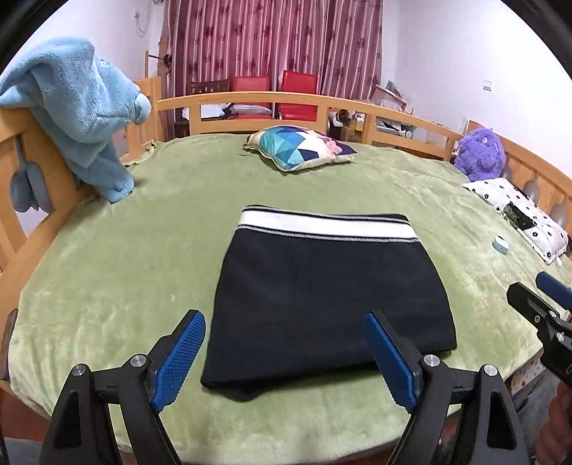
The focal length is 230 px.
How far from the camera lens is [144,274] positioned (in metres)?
0.33

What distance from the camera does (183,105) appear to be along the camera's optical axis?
3.183 ft

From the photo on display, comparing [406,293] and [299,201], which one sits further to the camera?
[299,201]

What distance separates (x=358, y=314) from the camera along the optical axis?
0.26 meters

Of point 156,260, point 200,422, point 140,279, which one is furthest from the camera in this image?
point 156,260

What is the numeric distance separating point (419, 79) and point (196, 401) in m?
2.75

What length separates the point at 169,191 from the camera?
0.59 meters

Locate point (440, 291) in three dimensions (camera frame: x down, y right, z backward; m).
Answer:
(0.084, 0.234, -0.286)

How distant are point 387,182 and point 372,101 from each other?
1879mm

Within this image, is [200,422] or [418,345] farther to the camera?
[418,345]

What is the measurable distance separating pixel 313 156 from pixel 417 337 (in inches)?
25.58

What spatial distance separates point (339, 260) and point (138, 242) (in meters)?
0.38

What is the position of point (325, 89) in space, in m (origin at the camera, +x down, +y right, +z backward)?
(-1.566, 0.430, -2.165)

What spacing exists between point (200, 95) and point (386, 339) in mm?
1230

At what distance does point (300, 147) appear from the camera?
74.2 cm

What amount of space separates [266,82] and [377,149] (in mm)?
1500

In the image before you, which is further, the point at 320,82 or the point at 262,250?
the point at 320,82

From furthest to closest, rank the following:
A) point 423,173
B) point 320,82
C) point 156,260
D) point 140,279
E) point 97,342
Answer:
point 320,82 > point 423,173 > point 156,260 > point 140,279 > point 97,342

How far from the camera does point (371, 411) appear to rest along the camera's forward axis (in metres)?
0.18

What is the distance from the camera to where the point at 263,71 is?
6.412 ft

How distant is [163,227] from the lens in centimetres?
44.9

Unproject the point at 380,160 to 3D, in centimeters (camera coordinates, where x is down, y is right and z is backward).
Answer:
(-34.4, 44.0, -99.6)

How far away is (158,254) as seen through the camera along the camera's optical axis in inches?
14.76
